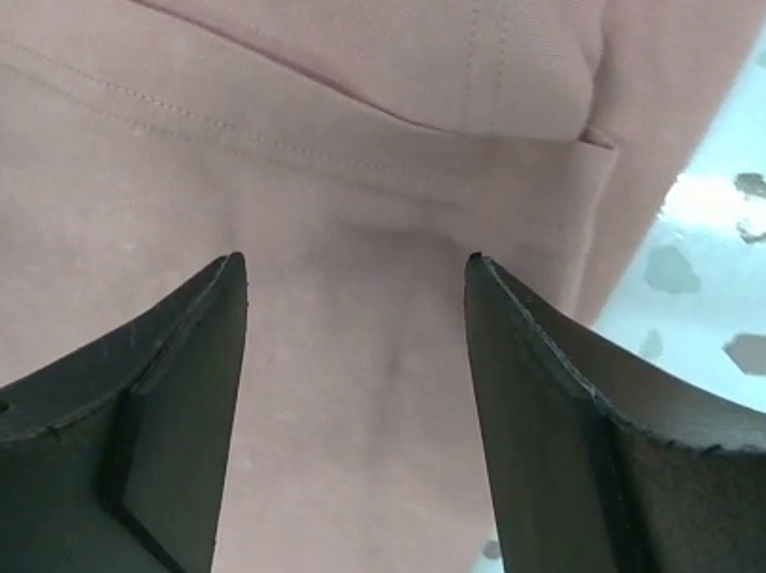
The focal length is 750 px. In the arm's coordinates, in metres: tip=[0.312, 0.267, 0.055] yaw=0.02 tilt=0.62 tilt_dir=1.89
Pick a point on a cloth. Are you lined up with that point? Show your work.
Cloth: at (359, 4)
Going straight down, the gripper lands at: (380, 226)
Error right in the image ≈ -0.004 m
Error up in the image ≈ 0.052 m
Image right, in the arm's axes = (cos(yaw), sin(yaw)) = (cos(0.02), sin(0.02)) = (1.000, 0.020)
Image up, in the arm's axes = (-sin(yaw), cos(yaw)) = (-0.020, 1.000)
Move = error right × image right + error up × image up = -0.004 × (1.000, 0.020) + 0.052 × (-0.020, 1.000) = (-0.005, 0.052) m
Goal = tip + move = (0.312, 0.267) + (-0.005, 0.052) = (0.307, 0.319) m
Distance to move = √((-0.005)² + 0.052²) = 0.052 m
Lined up (within 0.02 m)? 0.052 ≥ 0.02, so no
